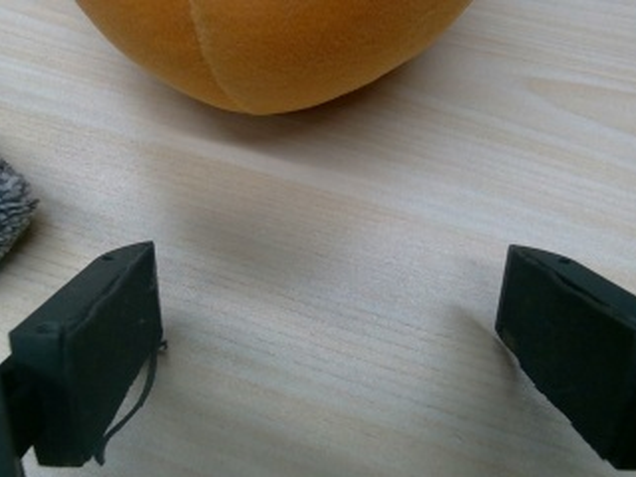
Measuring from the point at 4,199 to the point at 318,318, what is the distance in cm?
7.7

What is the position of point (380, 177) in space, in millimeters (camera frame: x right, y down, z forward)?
(18, -18, 128)

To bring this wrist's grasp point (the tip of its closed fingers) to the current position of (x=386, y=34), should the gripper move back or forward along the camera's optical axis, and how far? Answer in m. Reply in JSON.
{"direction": "back", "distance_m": 0.020}

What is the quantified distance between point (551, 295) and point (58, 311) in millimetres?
80

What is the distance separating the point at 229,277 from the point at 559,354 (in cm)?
7.3

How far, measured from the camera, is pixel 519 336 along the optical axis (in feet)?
0.294

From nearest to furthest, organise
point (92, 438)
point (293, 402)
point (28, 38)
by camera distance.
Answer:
point (92, 438) < point (293, 402) < point (28, 38)

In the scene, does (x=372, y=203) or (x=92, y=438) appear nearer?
(x=92, y=438)

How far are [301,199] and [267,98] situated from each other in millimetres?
31

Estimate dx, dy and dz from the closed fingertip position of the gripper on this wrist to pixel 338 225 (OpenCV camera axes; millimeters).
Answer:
(4, -10, 7)

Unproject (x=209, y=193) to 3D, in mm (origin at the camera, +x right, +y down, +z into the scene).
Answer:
(-31, -13, 121)

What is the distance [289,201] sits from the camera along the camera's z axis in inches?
4.78

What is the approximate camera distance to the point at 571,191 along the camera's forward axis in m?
0.130

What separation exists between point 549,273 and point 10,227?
0.115 metres

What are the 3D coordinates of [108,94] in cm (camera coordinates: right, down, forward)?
(-6.8, -4.7, 13.6)

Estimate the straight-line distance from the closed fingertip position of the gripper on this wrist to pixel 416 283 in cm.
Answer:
2.4

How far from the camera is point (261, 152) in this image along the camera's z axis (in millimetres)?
129

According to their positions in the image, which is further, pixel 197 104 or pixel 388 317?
pixel 197 104

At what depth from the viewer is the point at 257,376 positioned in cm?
9.8

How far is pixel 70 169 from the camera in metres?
0.121

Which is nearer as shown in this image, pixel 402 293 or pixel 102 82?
pixel 402 293

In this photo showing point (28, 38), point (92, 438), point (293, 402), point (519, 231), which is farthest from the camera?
point (28, 38)

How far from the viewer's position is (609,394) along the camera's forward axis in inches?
2.63

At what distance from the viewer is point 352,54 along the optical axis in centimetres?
9.4

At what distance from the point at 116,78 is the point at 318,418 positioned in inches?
4.85

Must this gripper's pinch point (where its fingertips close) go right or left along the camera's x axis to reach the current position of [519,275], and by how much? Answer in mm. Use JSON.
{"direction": "right", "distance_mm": 38}

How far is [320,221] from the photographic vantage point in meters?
0.119
